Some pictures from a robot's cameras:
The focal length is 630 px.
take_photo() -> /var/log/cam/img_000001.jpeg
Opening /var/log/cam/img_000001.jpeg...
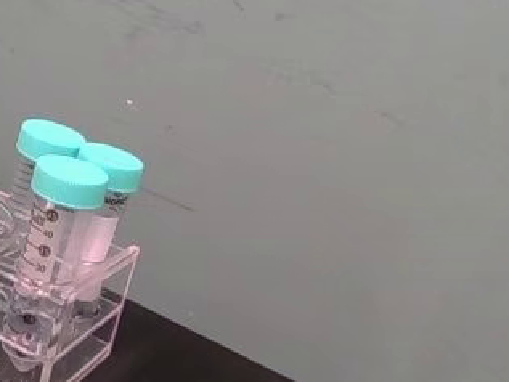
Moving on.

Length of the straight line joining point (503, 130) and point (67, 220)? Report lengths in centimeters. ~46.8 cm
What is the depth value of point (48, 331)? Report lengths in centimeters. Roughly 29.0 cm.
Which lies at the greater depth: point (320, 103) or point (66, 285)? Point (320, 103), I'd say.
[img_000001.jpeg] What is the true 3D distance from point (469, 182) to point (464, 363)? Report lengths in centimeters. About 19.9 cm, straight-line.
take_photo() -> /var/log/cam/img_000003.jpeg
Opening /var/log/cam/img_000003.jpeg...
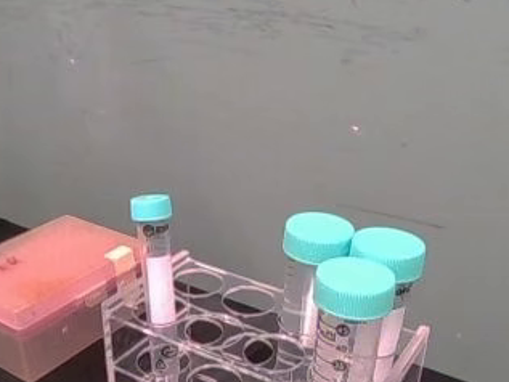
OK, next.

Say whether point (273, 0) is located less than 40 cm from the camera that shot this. no
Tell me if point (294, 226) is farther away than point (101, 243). no
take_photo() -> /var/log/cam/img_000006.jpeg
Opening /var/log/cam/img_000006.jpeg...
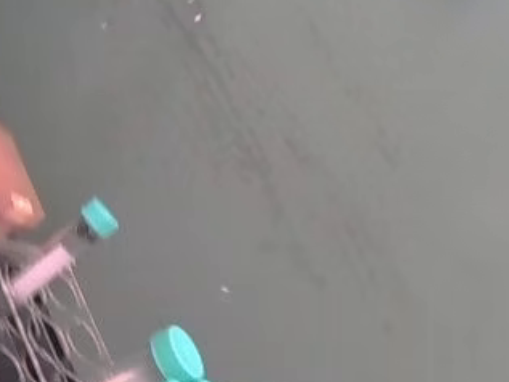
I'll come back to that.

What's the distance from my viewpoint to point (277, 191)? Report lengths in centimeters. 73.9 cm from the camera.
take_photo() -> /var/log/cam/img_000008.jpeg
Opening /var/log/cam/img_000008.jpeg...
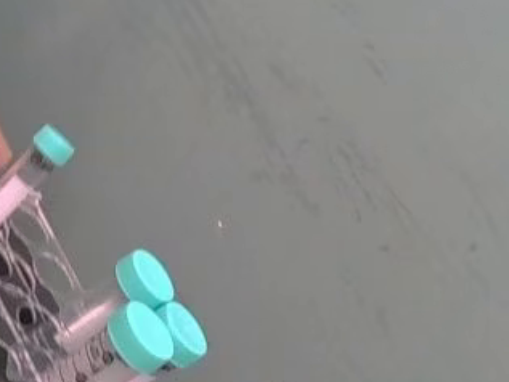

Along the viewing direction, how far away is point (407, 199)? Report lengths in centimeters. It's about 65.8 cm away.
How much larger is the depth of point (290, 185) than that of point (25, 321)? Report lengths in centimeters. 37.3 cm farther.
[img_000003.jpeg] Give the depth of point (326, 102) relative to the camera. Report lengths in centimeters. That's 69.4 cm.
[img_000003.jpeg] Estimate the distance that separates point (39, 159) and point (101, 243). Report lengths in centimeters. I get 58.1 cm.
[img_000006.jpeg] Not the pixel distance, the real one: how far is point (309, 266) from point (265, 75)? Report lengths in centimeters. About 23.8 cm apart.
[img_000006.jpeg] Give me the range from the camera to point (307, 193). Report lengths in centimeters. About 72.7 cm from the camera.
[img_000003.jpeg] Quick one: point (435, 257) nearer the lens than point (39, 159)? yes
